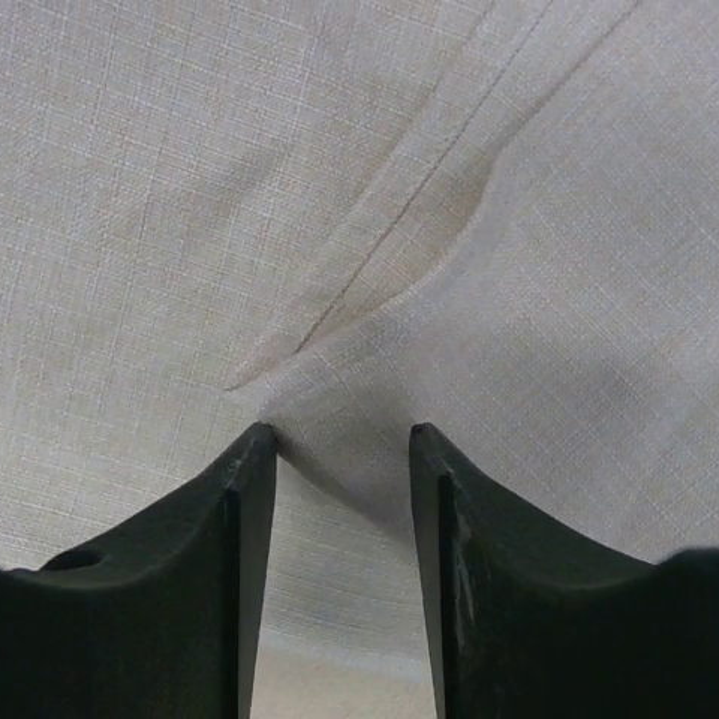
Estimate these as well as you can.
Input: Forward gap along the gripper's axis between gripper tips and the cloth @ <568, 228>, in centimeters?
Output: 4.3 centimeters or so.
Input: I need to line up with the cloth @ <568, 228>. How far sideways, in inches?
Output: Just about 2.1 inches right.
